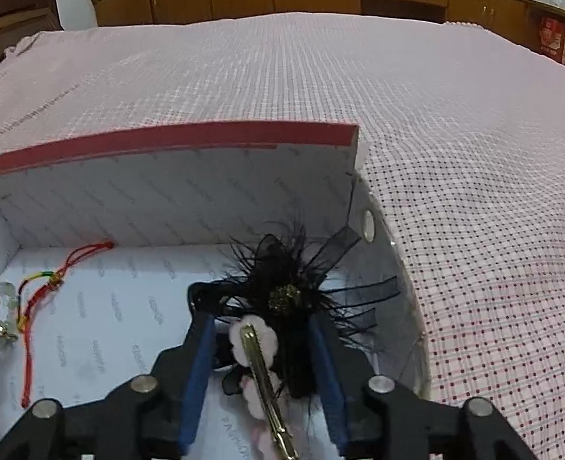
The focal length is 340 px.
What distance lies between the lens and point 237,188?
0.192m

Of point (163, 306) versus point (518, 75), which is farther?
point (518, 75)

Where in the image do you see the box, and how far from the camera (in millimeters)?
(170, 177), 188 millimeters

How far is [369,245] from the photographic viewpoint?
0.163 metres

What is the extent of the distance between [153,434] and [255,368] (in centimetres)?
6.3

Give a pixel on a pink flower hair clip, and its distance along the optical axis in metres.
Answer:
(265, 383), 0.121 metres

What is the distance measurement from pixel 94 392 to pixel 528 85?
2.468ft

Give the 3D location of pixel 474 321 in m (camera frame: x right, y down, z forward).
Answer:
(0.104, 0.048, 0.157)

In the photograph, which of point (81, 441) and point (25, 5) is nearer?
point (81, 441)

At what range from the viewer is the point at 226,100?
1.300 ft

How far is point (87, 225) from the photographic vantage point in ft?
0.704

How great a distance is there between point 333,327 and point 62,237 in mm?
219

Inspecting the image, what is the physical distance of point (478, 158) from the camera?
0.274 m

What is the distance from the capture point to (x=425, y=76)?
45.6 centimetres

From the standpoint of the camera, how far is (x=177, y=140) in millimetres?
171

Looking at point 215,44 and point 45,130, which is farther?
point 215,44

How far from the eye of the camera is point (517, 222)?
20.9 centimetres

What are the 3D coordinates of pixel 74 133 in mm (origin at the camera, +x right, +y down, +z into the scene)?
(-264, -125, 363)

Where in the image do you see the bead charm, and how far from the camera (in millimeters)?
(4, 327), 155 millimeters

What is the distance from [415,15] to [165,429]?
2.401 meters

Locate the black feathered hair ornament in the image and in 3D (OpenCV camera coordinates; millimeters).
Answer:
(287,288), at (2, 24, 140)
